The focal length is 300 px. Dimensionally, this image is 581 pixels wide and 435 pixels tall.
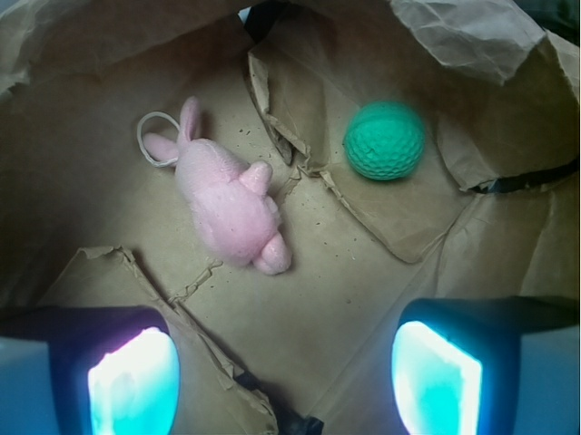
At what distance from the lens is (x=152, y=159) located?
0.538 feet

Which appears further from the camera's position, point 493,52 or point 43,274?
point 43,274

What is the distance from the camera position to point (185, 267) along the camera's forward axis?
168mm

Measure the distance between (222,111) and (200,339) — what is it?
0.13 m

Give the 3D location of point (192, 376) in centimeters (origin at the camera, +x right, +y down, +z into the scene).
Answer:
(-4.5, 8.3, 15.7)

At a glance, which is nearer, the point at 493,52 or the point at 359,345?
the point at 493,52

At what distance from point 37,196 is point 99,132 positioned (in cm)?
4.5

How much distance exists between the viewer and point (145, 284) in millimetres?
160

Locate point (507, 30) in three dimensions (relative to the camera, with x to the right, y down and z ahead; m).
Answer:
(0.065, -0.054, 0.076)

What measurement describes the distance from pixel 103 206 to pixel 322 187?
0.13 metres

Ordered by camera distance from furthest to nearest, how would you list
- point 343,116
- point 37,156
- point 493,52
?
point 343,116
point 37,156
point 493,52

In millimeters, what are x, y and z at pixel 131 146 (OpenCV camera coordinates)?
(-82, -43, 167)

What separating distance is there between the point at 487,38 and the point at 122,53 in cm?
14.0

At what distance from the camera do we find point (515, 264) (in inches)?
4.86

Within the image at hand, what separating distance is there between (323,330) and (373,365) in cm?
3.2

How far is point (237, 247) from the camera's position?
14.2 cm

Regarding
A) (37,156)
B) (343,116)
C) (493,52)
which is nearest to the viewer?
(493,52)

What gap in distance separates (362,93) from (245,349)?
0.525ft

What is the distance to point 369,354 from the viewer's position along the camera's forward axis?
0.525 ft

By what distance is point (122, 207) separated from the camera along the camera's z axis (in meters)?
0.17

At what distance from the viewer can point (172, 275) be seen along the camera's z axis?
6.58 inches

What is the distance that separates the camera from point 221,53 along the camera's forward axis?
174 mm
